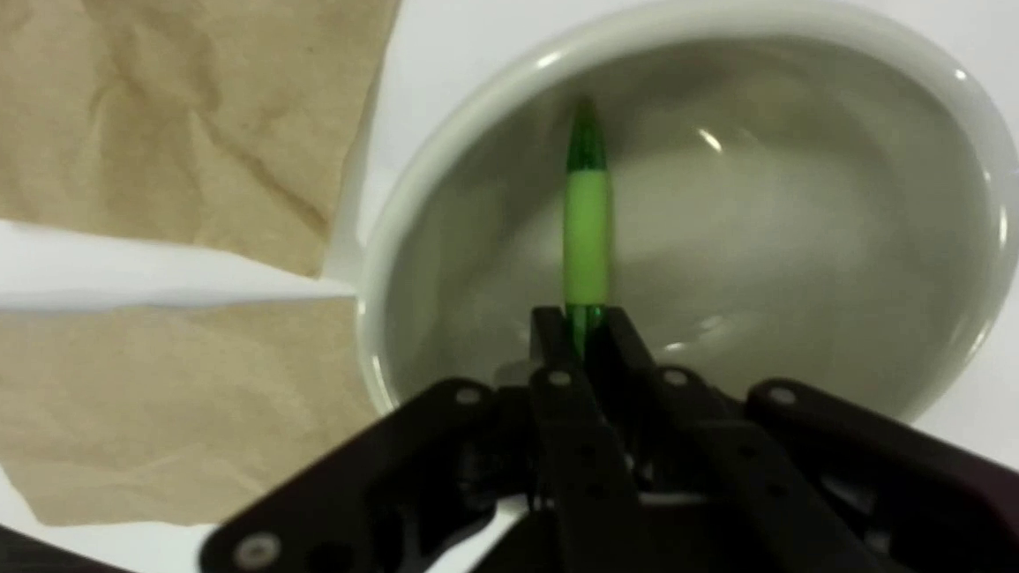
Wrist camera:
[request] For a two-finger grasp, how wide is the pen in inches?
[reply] ~0.5 in.
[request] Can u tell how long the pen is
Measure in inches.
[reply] ~2.3 in.
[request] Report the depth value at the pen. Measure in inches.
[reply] ~6.2 in.
